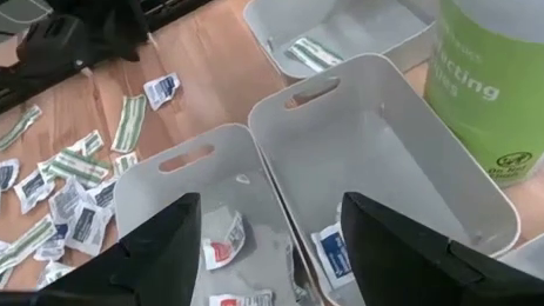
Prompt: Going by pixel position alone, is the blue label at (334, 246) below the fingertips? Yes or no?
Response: Yes

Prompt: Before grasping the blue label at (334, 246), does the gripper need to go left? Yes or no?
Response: No

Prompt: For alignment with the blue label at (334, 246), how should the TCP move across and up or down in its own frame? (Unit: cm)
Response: 6.9 cm right / 14.4 cm down

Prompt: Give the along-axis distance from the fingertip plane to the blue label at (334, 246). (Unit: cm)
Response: 18.1 cm

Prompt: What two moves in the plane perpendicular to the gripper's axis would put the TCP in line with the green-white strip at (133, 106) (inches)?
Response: 6.2 in left / 3.1 in down

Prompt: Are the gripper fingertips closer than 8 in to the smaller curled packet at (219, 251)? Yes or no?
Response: No

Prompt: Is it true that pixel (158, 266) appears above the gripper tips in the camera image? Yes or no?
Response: No

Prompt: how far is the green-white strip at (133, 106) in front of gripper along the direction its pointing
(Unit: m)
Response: 0.398 m

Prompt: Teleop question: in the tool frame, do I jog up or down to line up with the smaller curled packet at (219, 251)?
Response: Down

